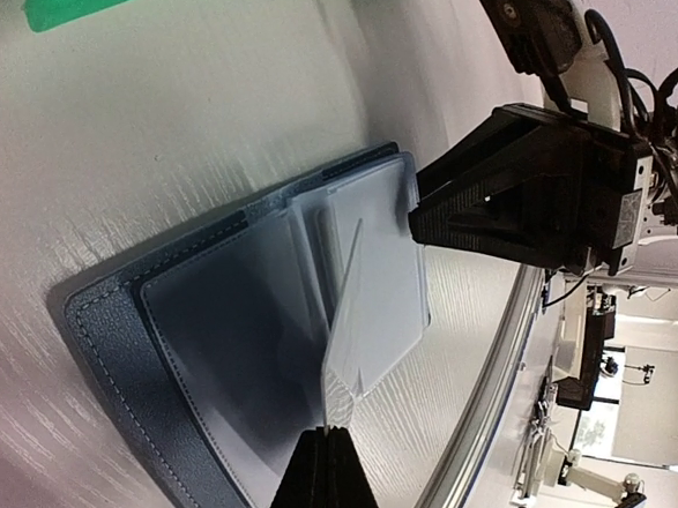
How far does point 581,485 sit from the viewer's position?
83.2cm

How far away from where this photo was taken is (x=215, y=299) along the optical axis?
10.7 cm

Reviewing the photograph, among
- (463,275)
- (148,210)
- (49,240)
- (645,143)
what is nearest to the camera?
(49,240)

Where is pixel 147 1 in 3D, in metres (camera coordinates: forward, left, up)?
(0.084, 0.052, 0.069)

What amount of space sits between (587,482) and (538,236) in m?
1.099

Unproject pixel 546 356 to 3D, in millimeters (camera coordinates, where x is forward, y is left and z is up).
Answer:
(716, -427, -211)

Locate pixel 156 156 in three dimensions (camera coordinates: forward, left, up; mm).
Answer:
(94, 48, 26)

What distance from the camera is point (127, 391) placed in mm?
85

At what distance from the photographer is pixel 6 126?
6.2 centimetres

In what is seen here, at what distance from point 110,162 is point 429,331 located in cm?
20.5

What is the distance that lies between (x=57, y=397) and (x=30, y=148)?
0.060 metres

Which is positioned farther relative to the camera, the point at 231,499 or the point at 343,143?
the point at 343,143

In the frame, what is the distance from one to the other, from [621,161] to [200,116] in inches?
6.29

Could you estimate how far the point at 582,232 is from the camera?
0.530ft

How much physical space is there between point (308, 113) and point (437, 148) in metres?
0.116

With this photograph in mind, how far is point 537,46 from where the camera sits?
0.136 metres

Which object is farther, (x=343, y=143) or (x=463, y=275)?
(x=463, y=275)

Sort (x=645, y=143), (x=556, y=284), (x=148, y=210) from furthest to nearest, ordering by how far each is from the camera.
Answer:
(x=556, y=284) > (x=645, y=143) > (x=148, y=210)

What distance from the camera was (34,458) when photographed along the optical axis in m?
0.069

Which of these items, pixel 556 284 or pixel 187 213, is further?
pixel 556 284

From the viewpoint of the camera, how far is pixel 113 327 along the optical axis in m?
0.083

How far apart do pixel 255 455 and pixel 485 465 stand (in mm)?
349

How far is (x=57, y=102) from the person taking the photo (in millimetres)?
71
